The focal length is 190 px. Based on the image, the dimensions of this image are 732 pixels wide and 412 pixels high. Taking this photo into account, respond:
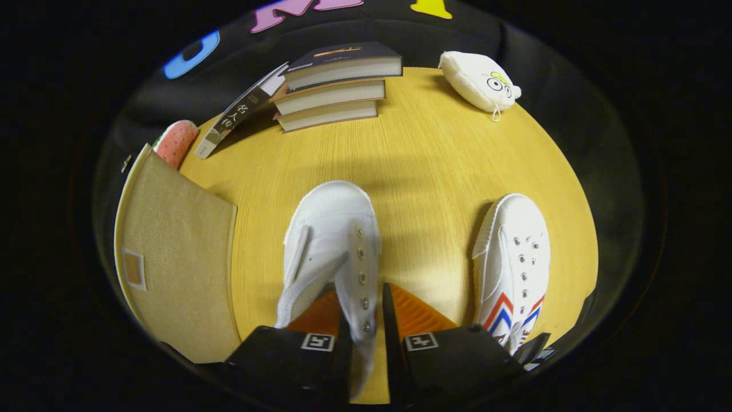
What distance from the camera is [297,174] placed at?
24.2 cm

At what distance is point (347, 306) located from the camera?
3.95 inches

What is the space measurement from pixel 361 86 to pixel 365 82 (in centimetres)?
1.1

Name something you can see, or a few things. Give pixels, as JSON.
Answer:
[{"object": "plain white shoe", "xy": [334, 240]}, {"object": "white plush toy", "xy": [479, 80]}]

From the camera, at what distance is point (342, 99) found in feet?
0.760

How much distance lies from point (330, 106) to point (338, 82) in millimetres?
53

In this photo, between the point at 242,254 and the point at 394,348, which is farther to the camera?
the point at 242,254

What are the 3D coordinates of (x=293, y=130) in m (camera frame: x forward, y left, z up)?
(0.283, 0.139, 0.170)

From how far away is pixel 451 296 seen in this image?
6.32 inches

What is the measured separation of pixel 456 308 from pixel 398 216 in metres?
0.131

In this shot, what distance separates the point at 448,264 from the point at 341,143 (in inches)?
9.20

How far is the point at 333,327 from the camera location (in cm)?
8.1

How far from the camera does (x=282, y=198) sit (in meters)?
0.228

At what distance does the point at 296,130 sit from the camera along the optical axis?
286 millimetres

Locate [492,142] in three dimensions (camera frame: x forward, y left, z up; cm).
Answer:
(24.1, -19.8, 13.4)

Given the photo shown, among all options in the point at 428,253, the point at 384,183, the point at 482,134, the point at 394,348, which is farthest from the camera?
the point at 482,134

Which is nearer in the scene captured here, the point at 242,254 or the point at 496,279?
the point at 496,279

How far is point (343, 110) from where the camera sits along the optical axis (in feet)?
0.842
